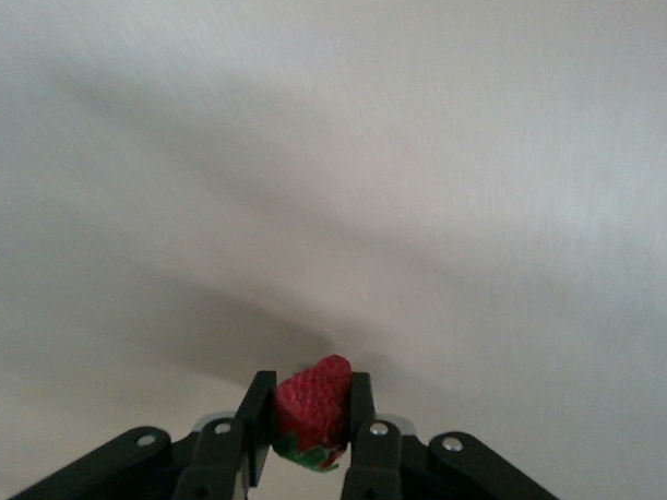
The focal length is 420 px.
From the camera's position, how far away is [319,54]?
0.148 meters

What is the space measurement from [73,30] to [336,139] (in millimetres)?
100

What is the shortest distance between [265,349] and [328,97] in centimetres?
10.1

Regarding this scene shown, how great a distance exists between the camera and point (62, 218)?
166mm

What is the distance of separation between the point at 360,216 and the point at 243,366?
7.9 cm

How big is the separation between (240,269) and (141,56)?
0.085 m

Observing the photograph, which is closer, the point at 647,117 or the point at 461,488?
the point at 461,488

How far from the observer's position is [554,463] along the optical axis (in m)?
0.180

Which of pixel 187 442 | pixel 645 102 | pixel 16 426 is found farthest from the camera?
pixel 16 426

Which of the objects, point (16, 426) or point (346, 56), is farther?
point (16, 426)

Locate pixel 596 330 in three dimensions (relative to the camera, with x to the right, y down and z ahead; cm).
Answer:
(10.4, 3.2, 16.5)

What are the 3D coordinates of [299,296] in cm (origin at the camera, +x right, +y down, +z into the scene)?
(-1.3, 1.8, 16.8)

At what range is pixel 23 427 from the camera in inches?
7.43

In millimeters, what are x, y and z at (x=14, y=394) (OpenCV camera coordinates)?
(-140, 63, 185)

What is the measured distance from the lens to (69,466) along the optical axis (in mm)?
99

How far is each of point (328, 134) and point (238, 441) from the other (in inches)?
4.11

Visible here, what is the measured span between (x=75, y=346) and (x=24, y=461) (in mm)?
66

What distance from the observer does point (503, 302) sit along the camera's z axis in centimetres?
16.5

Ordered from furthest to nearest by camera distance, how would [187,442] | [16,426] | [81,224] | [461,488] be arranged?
[16,426] → [81,224] → [187,442] → [461,488]

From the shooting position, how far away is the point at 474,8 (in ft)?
0.465

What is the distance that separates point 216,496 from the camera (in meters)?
0.084

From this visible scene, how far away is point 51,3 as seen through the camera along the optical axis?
148 millimetres

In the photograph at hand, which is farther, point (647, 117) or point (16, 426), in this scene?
point (16, 426)
